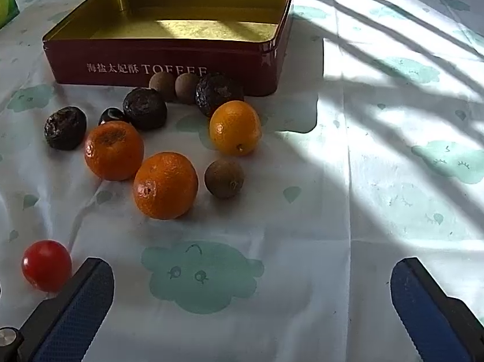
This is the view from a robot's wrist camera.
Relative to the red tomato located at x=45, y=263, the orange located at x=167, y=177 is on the right in the image.
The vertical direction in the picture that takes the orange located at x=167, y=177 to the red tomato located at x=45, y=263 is down.
